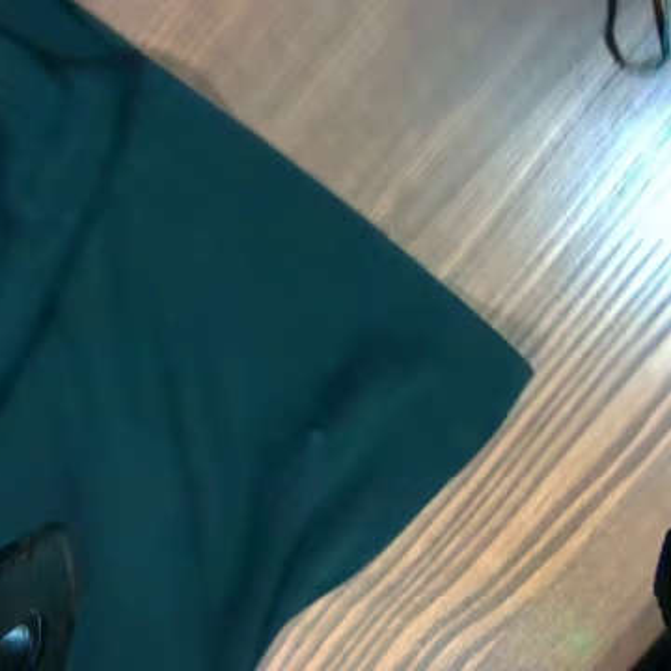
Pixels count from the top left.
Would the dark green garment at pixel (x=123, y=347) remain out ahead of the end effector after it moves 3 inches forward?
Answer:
yes
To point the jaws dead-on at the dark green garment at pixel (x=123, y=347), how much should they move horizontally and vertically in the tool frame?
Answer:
4.2 inches to the left, then 1.4 inches down
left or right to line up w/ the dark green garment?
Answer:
left
